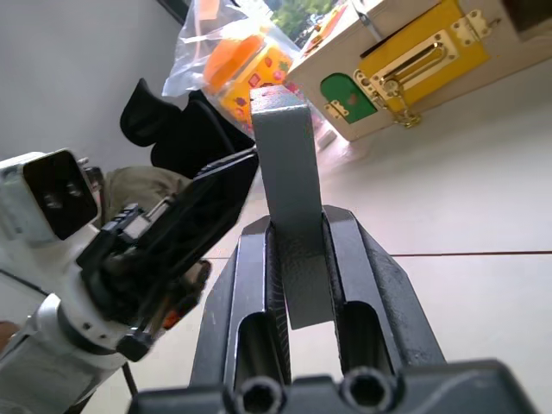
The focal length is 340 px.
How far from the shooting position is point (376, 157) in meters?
0.373

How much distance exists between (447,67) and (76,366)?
382 millimetres

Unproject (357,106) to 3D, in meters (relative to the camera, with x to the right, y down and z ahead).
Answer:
(0.097, -0.116, 0.402)

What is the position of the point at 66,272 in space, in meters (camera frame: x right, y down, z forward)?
(-0.101, 0.033, 0.162)

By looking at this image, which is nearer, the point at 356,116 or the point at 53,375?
the point at 53,375

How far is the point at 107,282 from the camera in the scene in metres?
0.163

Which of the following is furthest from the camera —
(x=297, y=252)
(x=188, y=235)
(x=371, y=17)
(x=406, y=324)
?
(x=371, y=17)

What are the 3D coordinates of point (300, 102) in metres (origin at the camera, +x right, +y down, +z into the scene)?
(0.007, -0.027, 0.091)

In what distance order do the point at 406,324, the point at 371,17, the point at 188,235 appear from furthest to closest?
1. the point at 371,17
2. the point at 188,235
3. the point at 406,324

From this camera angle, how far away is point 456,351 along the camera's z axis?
186 mm

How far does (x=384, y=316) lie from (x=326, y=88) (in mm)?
380

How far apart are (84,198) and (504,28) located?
345 millimetres

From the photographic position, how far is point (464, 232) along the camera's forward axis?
0.236 m

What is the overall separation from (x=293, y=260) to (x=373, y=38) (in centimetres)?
31.0

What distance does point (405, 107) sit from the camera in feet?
1.197

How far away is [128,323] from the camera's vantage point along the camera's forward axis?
174 millimetres

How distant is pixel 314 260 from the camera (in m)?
0.097

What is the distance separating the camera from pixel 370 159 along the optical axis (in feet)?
1.242

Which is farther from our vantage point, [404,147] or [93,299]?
[404,147]

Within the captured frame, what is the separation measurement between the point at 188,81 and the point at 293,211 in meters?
0.557

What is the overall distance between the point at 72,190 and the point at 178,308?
8.0cm

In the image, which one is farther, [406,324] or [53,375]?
[53,375]

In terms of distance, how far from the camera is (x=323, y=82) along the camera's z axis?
0.398 m
